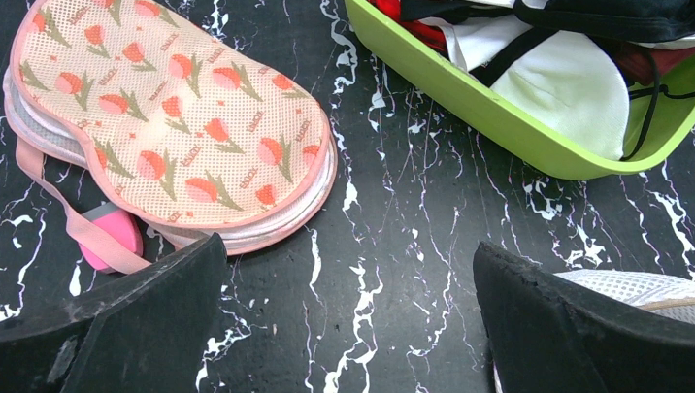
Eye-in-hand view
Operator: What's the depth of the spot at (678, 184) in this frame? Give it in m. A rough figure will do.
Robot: Around 0.42 m.
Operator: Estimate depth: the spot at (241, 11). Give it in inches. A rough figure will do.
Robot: It's roughly 18 in from the lens.
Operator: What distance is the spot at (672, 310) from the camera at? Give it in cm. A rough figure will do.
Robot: Roughly 27 cm from the viewpoint.
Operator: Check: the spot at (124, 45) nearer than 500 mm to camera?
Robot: yes
